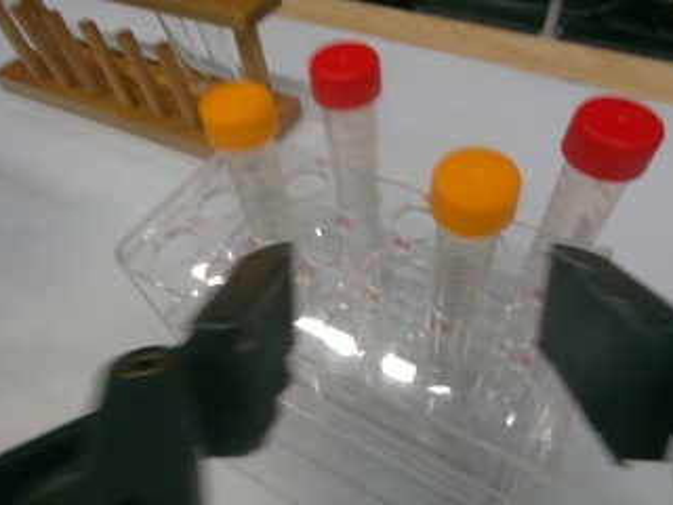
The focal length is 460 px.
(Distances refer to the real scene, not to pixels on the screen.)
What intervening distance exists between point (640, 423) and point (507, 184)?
0.055 m

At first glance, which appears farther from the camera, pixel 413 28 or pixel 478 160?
pixel 413 28

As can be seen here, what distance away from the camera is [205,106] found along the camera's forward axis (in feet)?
0.432

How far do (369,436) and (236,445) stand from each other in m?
0.125

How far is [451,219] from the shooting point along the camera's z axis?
0.105 metres

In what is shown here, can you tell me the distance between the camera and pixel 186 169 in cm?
30.3

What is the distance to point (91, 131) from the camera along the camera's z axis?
338 mm

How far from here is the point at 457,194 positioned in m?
0.101

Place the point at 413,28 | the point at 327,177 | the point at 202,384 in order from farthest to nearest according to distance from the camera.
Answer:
the point at 413,28
the point at 327,177
the point at 202,384

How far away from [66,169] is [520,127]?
0.998 feet

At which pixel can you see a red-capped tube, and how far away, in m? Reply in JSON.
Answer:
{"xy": [610, 142], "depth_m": 0.098}

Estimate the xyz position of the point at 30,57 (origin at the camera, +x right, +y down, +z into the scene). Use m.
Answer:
(-0.220, -0.141, 0.346)

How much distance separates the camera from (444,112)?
0.318m

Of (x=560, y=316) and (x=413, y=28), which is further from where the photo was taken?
(x=413, y=28)

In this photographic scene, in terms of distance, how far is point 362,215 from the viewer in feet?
0.551

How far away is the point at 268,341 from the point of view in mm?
78

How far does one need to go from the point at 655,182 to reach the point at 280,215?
23.4 centimetres

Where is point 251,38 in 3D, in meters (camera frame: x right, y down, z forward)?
(-0.049, -0.126, 0.273)
